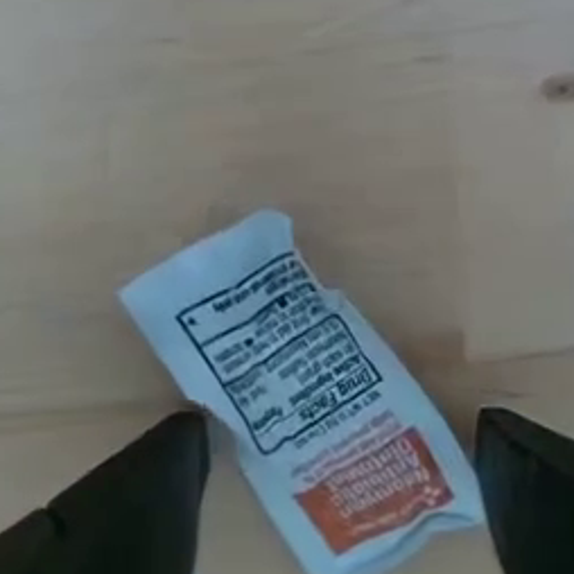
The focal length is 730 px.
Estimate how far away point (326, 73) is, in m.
0.091
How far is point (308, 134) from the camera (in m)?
0.093
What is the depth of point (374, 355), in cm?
10.1
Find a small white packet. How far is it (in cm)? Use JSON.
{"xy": [274, 355], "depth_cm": 10.0}
